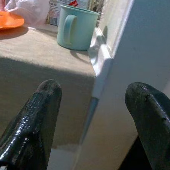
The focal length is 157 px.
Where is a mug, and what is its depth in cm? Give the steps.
Pixel: (73, 27)
Endpoints: (58, 24), (93, 32)
Size in pixels = sqrt((93 - 58)^2 + (32 - 24)^2) = 36 px
Physical size ≈ 7.4 cm
Distance = focal length * physical size / size in pixels = 157 * 7.4 / 36 = 32.3 cm
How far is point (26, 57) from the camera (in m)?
0.243
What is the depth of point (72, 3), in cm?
49.6
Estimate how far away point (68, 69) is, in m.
0.235
